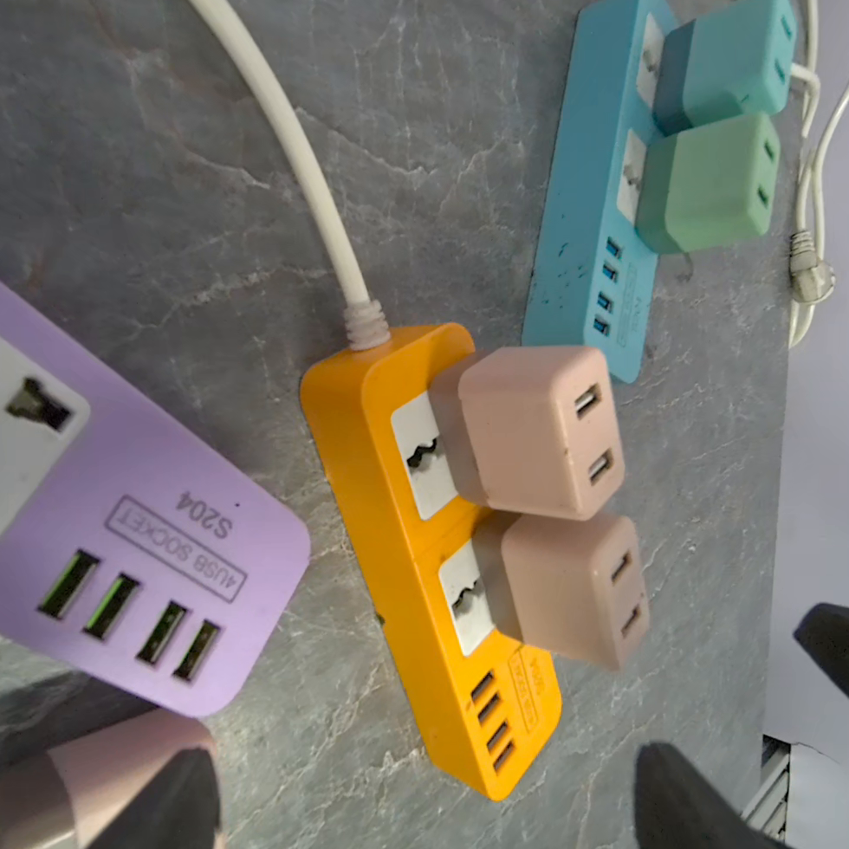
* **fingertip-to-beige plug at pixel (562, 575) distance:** 8.7 cm.
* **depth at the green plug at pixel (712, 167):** 23.0 cm.
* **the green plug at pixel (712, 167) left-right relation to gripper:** Right.
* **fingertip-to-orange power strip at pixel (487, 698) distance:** 11.6 cm.
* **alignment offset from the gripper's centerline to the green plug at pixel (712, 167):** 12.1 cm right; 7.7 cm up.
